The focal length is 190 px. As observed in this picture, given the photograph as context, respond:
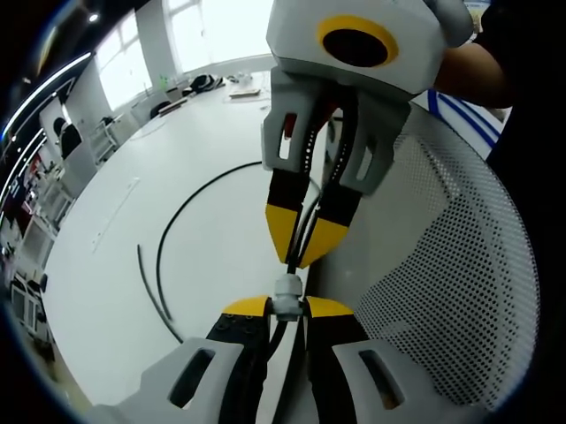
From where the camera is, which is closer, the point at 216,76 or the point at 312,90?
the point at 312,90

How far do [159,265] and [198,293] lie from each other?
110 millimetres

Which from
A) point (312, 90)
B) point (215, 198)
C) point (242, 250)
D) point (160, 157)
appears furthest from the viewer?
point (160, 157)

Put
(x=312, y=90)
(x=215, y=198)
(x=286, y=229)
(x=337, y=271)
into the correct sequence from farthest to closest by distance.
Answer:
(x=215, y=198) > (x=337, y=271) > (x=286, y=229) > (x=312, y=90)

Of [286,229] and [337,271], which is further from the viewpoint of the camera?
[337,271]

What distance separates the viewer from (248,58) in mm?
1569

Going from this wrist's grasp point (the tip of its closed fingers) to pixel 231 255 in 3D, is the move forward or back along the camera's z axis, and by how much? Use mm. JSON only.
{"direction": "forward", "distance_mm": 178}

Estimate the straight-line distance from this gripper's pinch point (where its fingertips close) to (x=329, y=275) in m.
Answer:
0.162

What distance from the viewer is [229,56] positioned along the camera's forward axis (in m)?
1.583

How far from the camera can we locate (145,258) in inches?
11.67

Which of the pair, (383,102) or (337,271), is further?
(337,271)

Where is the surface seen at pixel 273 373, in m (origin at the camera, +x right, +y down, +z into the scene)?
(-0.016, 0.210, 0.177)

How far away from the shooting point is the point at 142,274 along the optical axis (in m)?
0.274

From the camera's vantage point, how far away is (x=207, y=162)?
0.471 meters

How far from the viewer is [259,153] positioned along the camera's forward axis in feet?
1.532

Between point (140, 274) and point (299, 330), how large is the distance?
1.036ft

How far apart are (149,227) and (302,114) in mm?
416

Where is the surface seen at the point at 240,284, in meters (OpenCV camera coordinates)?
(-0.068, 0.108, 0.262)

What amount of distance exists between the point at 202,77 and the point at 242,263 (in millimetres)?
1425

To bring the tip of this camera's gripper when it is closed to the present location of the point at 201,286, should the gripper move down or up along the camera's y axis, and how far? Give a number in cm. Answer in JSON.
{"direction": "down", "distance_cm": 5.9}

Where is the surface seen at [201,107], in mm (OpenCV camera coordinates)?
(-474, -592, 848)

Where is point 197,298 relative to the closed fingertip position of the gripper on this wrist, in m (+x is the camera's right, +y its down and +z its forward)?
(-0.142, 0.076, 0.134)

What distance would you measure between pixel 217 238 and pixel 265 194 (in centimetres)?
12.9

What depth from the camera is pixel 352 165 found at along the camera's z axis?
0.096m

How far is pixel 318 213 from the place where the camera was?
0.109 metres

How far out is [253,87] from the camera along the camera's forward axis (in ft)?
3.122

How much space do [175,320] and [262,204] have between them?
26.4cm
